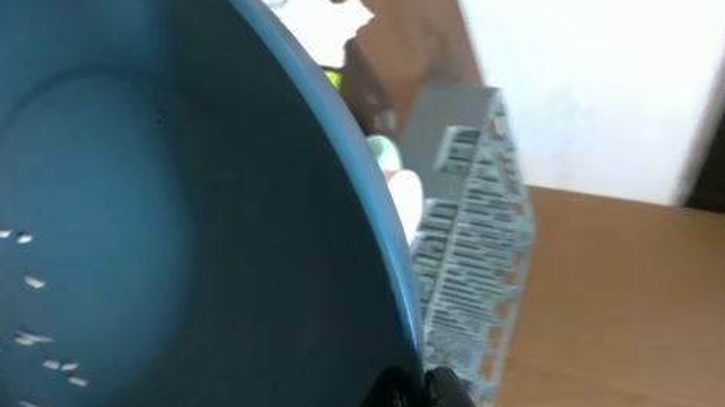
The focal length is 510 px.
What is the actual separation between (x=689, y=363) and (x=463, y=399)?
1106 mm

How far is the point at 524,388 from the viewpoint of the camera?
1.035 m

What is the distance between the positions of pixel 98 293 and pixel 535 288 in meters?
1.076

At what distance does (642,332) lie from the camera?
99.2 centimetres

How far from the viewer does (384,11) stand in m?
0.533

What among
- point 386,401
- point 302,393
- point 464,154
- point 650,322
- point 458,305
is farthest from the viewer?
point 650,322

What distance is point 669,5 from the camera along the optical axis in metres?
0.598

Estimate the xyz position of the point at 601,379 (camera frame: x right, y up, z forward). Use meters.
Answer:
(0.486, -0.359, 0.988)

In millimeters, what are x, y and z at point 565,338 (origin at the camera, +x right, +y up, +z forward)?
(432, -288, 1044)

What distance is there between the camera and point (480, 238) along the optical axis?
2.796 ft

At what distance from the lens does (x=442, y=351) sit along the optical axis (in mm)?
842

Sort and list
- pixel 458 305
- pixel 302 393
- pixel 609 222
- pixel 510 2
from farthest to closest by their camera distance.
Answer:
pixel 609 222 > pixel 458 305 > pixel 510 2 > pixel 302 393

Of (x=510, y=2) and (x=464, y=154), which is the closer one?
(x=464, y=154)

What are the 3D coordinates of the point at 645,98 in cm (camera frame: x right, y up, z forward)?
(45.2, 16.9, 77.5)

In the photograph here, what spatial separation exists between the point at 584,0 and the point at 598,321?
0.681 meters

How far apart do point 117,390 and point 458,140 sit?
494 millimetres

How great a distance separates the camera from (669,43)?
0.653 meters

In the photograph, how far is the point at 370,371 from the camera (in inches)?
4.47

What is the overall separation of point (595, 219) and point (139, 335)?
1.137m

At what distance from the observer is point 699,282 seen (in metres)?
0.988

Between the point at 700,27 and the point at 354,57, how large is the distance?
1.516 ft

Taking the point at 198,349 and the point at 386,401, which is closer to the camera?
the point at 386,401

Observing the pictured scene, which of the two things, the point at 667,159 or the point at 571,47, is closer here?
the point at 571,47
